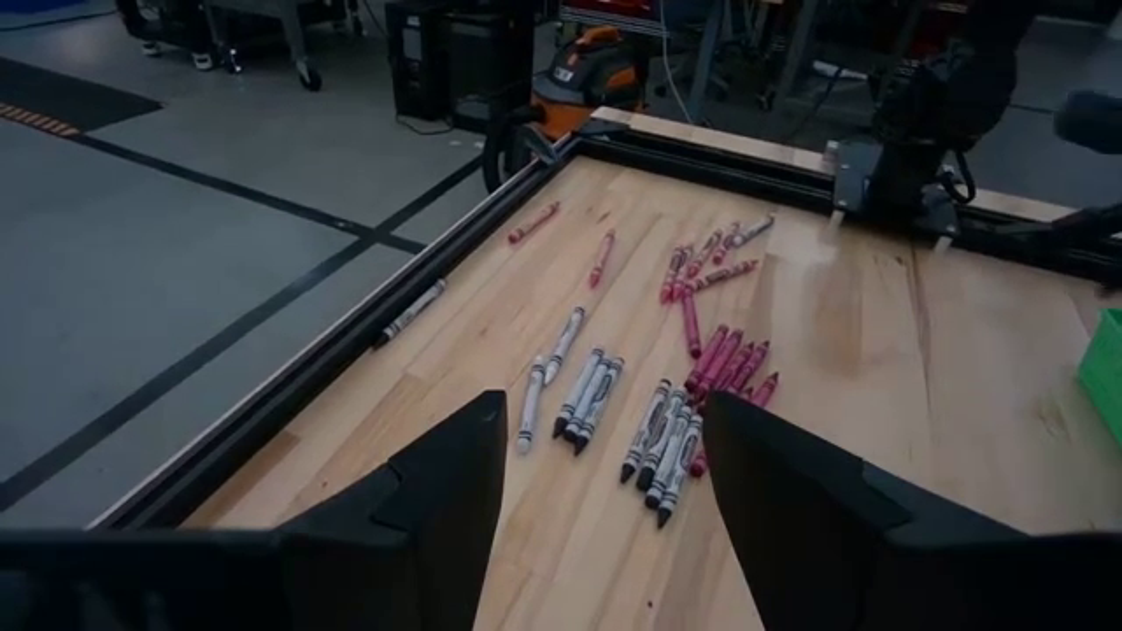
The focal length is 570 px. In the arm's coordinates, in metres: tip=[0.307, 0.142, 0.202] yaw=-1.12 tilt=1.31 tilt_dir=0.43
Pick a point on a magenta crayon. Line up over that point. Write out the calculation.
Magenta crayon: pixel (723, 330)
Spot straight below the gripper: below the image
Error right in the image ~ 0.124 m
Error up in the image ~ 0.281 m
Image right, in the arm's axes = (cos(yaw), sin(yaw)) = (cos(-1.12), sin(-1.12)) = (0.436, -0.900)
Image up, in the arm's axes = (-sin(yaw), cos(yaw)) = (0.900, 0.436)
Move = error right * image right + error up * image up = 0.124 * (0.436, -0.900) + 0.281 * (0.900, 0.436) = (0.307, 0.011) m
Target = tip + move = (0.307, 0.142) + (0.307, 0.011) = (0.614, 0.153) m
Distance to move = sqrt(0.307**2 + 0.011**2) = 0.307 m
Lined up already (within 0.02 m)? 0.307 >= 0.02, so no
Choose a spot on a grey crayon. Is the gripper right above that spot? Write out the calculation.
Grey crayon: pixel (570, 404)
Spot straight below the gripper: below the image
Error right in the image ~ 0.004 m
Error up in the image ~ 0.198 m
Image right, in the arm's axes = (cos(yaw), sin(yaw)) = (cos(-1.12), sin(-1.12)) = (0.436, -0.900)
Image up, in the arm's axes = (-sin(yaw), cos(yaw)) = (0.900, 0.436)
Move = error right * image right + error up * image up = 0.004 * (0.436, -0.900) + 0.198 * (0.900, 0.436) = (0.180, 0.083) m
Target = tip + move = (0.307, 0.142) + (0.180, 0.083) = (0.487, 0.225) m
Distance to move = sqrt(0.180**2 + 0.083**2) = 0.198 m
Lined up (within 0.02 m)? 0.198 >= 0.02, so no
